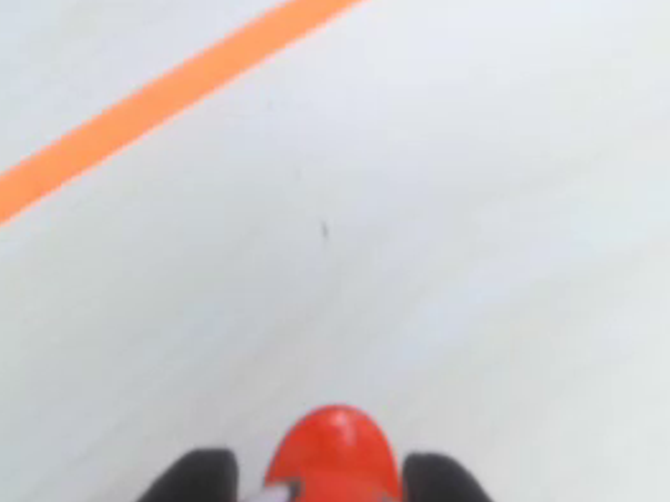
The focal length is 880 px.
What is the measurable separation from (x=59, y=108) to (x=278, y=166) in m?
0.056

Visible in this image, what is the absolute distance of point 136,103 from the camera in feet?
0.677

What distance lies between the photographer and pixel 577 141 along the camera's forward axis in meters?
0.206

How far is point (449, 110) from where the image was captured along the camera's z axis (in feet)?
0.684

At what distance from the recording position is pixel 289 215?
19.5cm

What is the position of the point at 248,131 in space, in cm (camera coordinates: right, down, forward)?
(-2.0, -2.8, 20.5)

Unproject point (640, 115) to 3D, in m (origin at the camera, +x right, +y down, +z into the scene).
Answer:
(0.069, -0.031, 0.209)

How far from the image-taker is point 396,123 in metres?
0.207

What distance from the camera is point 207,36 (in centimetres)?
21.6

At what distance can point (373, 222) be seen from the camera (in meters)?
0.196

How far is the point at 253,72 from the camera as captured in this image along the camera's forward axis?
212 millimetres

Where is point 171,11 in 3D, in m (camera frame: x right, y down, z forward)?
(-0.041, -0.061, 0.219)

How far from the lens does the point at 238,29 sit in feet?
0.710
